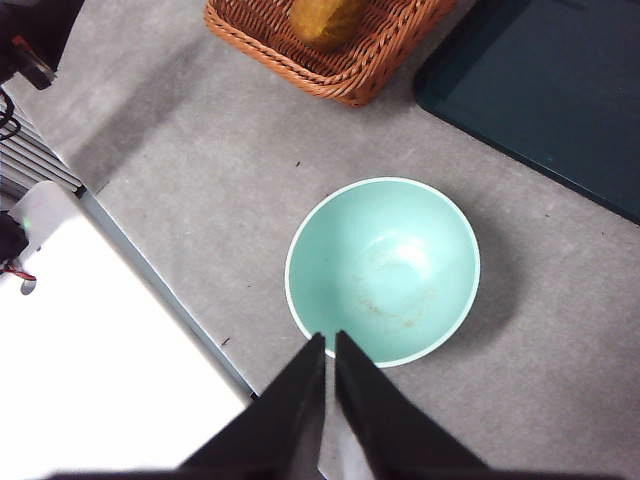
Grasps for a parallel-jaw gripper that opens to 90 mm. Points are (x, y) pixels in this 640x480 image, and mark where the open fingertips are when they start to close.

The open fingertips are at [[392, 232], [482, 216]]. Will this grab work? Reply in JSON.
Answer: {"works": false, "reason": "slips"}

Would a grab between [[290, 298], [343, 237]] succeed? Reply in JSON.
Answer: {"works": false, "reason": "slips"}

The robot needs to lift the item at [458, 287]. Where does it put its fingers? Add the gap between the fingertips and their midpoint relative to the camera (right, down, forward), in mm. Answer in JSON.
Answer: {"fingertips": [[388, 258], [414, 173]], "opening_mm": 66, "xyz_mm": [52, -17, 316]}

